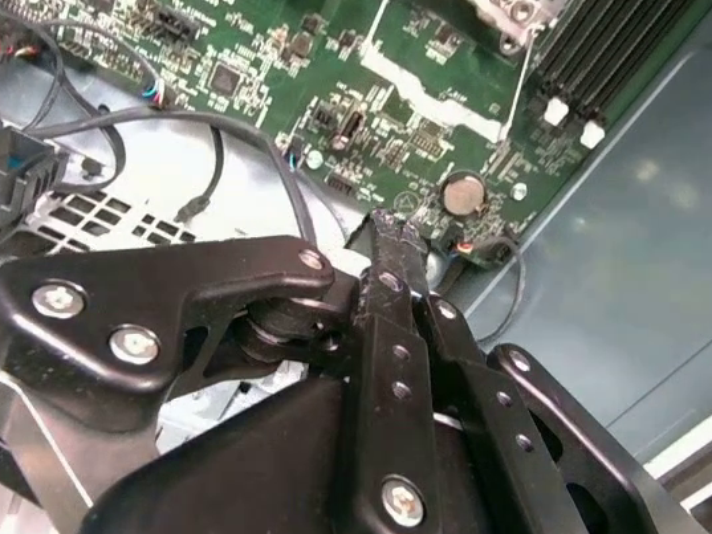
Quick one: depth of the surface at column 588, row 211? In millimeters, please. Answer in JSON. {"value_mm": 235}
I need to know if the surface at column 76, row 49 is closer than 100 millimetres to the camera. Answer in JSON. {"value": false}
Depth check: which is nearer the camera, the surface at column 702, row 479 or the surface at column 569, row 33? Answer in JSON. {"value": "surface at column 702, row 479"}
